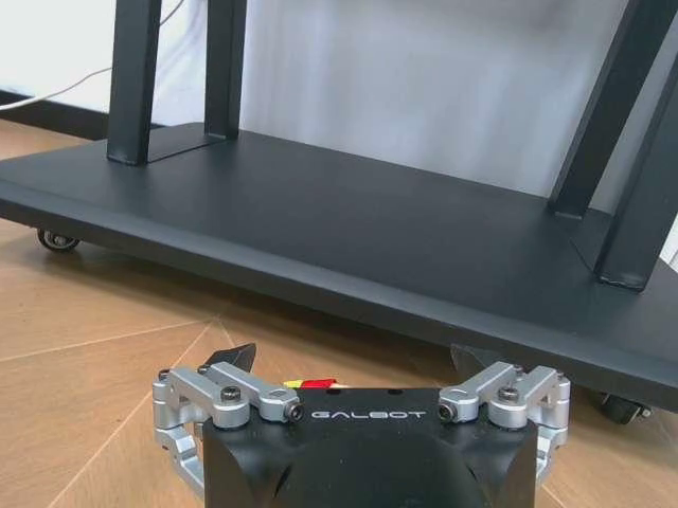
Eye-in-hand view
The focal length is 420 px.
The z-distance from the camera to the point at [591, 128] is 51.7cm.
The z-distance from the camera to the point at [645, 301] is 36.4cm.
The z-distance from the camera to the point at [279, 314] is 40.9cm.
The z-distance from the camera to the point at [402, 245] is 39.4cm.
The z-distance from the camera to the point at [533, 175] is 68.8cm.
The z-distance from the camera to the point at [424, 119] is 69.1cm.
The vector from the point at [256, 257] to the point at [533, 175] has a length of 54.7cm.
